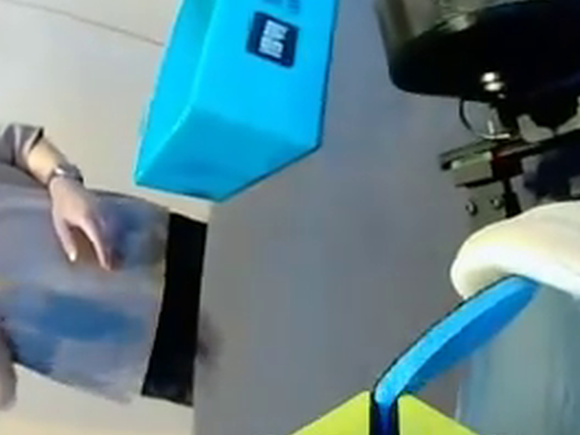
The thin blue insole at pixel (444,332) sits 0.11 meters from the camera.
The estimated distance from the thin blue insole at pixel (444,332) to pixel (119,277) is 0.71 meters.
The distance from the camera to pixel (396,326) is 0.32 meters.
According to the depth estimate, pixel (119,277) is 0.74 meters from the camera.
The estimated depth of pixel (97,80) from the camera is 1.79 meters.
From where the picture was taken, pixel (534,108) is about 0.15 meters away.
